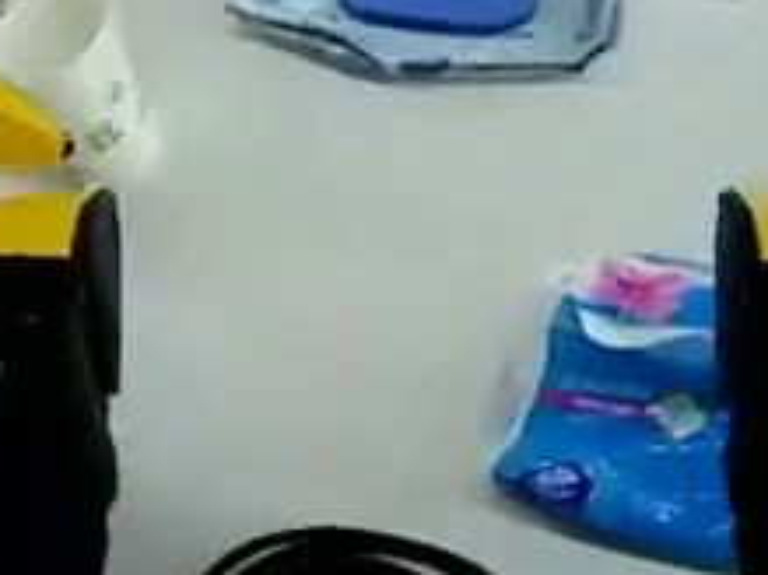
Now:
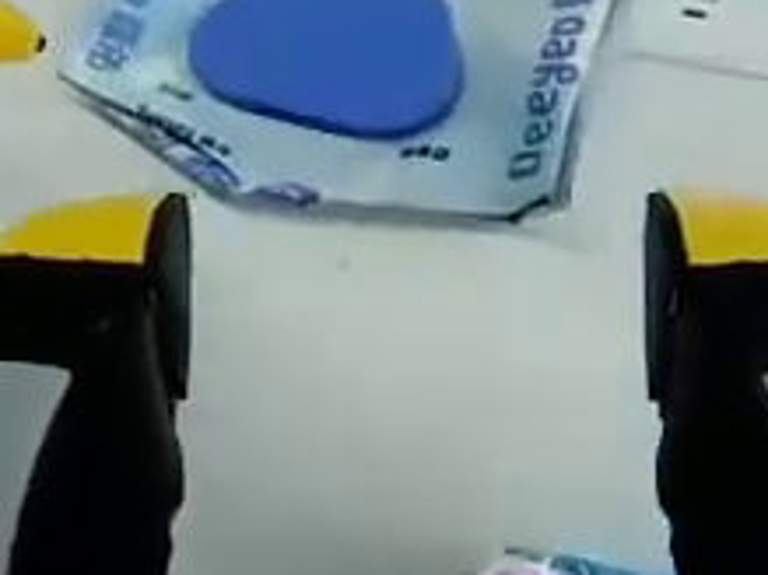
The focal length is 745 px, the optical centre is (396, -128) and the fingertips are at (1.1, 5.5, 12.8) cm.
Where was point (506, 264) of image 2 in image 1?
[574, 102]
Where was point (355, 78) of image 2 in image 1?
out of view
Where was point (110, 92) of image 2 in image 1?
[277, 16]
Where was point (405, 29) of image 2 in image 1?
out of view
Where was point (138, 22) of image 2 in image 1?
out of view
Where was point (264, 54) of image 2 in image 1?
out of view
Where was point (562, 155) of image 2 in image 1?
[610, 24]
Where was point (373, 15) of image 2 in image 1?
out of view
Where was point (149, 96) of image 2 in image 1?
[308, 16]
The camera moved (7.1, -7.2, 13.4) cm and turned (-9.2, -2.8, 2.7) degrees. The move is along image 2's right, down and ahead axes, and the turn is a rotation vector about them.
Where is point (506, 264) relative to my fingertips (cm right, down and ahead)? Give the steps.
Match in image 1: (574, 102)
Lens distortion: too large to triangulate
Estimated depth ≈ 20.3 cm
Right of the camera ≈ 3.4 cm
Down from the camera ≈ 12.0 cm
From the fingertips = (right, down, depth) - fingertips = (3.4, 12.0, 20.3) - (1.1, 5.5, 12.8) = (2.3, 6.5, 7.5) cm
Between the fingers? no
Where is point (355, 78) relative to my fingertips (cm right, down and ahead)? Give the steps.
Match in image 1: out of view, so can't triangulate
Estimated depth ≈ 25.3 cm
Right of the camera ≈ -1.4 cm
Down from the camera ≈ 7.2 cm
From the fingertips = (right, down, depth) - fingertips = (-1.4, 7.2, 25.3) - (1.1, 5.5, 12.8) = (-2.5, 1.7, 12.5) cm
Between the fingers? no
